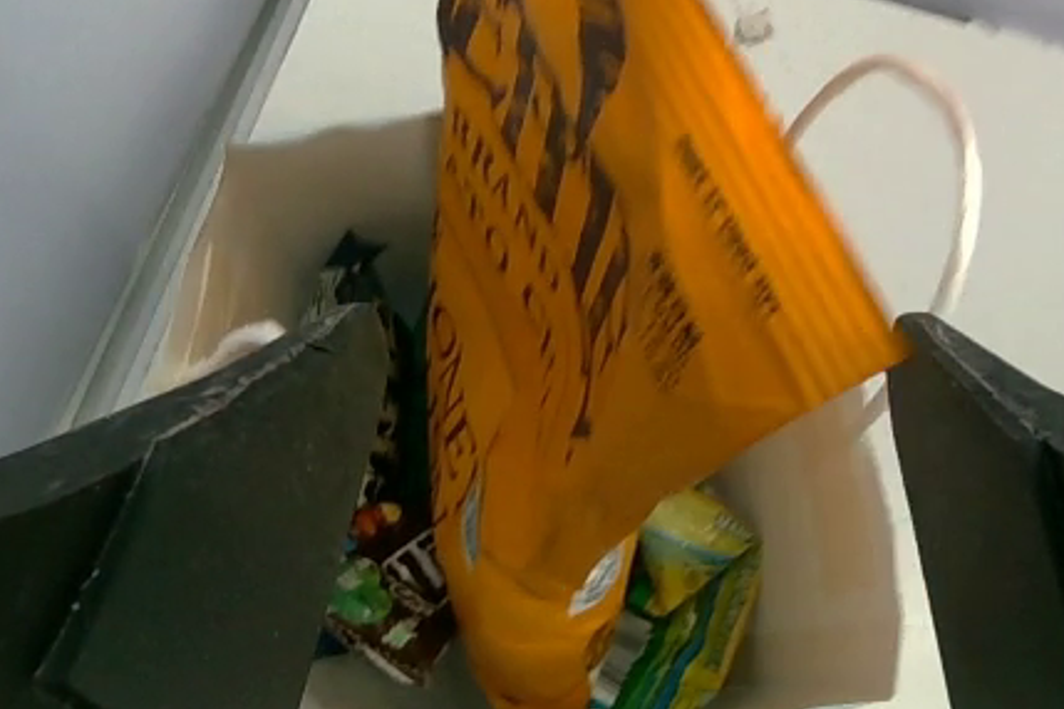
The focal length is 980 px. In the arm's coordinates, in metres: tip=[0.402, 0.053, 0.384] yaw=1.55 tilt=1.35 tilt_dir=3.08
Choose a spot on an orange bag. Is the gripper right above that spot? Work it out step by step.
Orange bag: at (648, 288)
Where the gripper would land: (517, 585)
Gap right in the image ≈ 0.003 m
Gap up in the image ≈ 0.008 m
Image right, in the arm's axes = (cos(yaw), sin(yaw)) = (cos(1.55), sin(1.55)) = (0.021, 1.000)
Image up, in the arm's axes = (-sin(yaw), cos(yaw)) = (-1.000, 0.021)
Move = gap right × image right + gap up × image up = 0.003 × (0.021, 1.000) + 0.008 × (-1.000, 0.021) = (-0.008, 0.003) m
Goal = tip + move = (0.402, 0.053) + (-0.008, 0.003) = (0.394, 0.056) m
Distance to move = √((-0.008)² + 0.003²) = 0.009 m
Lined up (within 0.02 m)? 0.009 < 0.02, so yes
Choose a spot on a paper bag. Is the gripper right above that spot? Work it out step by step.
Paper bag: at (824, 623)
Where the gripper would land: (517, 585)
Gap right in the image ≈ 0.078 m
Gap up in the image ≈ -0.030 m
Image right, in the arm's axes = (cos(yaw), sin(yaw)) = (cos(1.55), sin(1.55)) = (0.021, 1.000)
Image up, in the arm's axes = (-sin(yaw), cos(yaw)) = (-1.000, 0.021)
Move = gap right × image right + gap up × image up = 0.078 × (0.021, 1.000) + (-0.030) × (-1.000, 0.021) = (0.032, 0.077) m
Goal = tip + move = (0.402, 0.053) + (0.032, 0.077) = (0.434, 0.130) m
Distance to move = √(0.032² + 0.077²) = 0.083 m
Lined up (within 0.02 m)? 0.083 ≥ 0.02, so no
